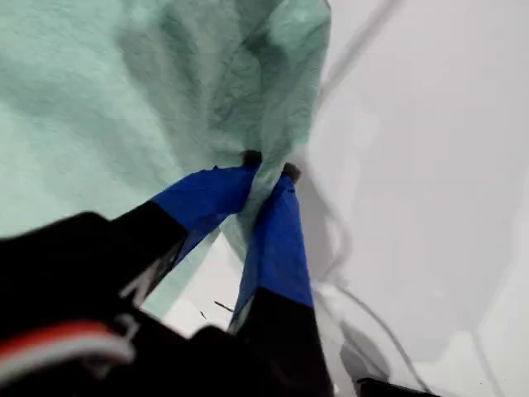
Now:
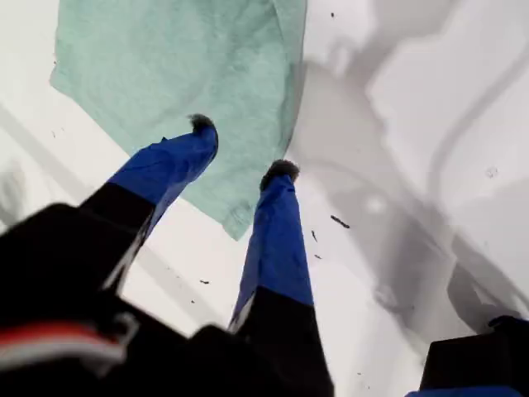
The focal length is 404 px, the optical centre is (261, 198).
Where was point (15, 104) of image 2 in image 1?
out of view
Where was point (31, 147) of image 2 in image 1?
out of view
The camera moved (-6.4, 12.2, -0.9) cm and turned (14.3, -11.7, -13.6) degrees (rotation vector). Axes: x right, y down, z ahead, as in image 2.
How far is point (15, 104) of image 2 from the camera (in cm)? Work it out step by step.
Same point in image 1: out of view, so can't triangulate
Depth by eye ≈ 46.3 cm
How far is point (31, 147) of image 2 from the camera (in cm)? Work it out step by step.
Same point in image 1: out of view, so can't triangulate
Depth by eye ≈ 46.5 cm
